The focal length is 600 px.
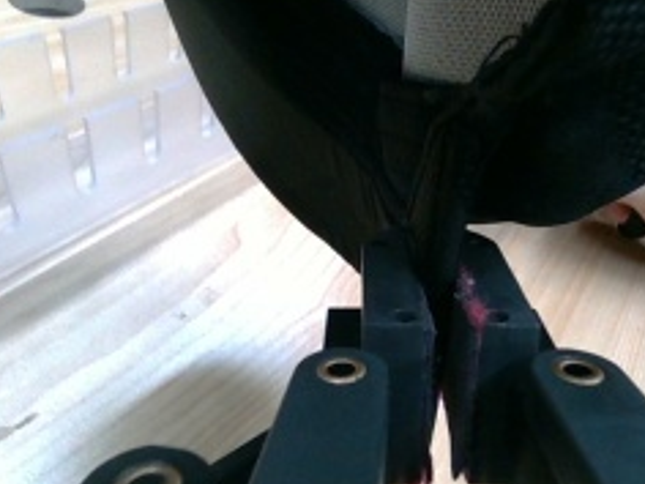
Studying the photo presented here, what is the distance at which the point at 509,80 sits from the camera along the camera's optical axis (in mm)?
73

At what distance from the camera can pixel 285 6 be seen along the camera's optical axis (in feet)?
0.46

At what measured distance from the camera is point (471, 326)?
3.20 inches

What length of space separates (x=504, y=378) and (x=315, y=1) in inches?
3.92

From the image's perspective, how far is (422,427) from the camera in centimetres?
8.3

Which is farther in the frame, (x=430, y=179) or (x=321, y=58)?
(x=321, y=58)

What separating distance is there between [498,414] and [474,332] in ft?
0.04

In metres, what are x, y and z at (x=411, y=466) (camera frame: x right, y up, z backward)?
(0.013, -0.032, -0.084)

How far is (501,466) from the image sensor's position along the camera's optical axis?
84mm

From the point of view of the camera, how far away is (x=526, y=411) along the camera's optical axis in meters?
0.07

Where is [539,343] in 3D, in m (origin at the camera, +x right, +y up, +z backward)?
(0.030, -0.014, -0.080)

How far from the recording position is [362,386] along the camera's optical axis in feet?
0.23

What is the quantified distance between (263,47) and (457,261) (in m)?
0.08

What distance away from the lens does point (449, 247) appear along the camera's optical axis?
91mm

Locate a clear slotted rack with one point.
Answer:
(4, 173)

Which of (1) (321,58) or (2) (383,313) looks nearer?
(2) (383,313)

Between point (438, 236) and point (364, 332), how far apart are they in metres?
0.02
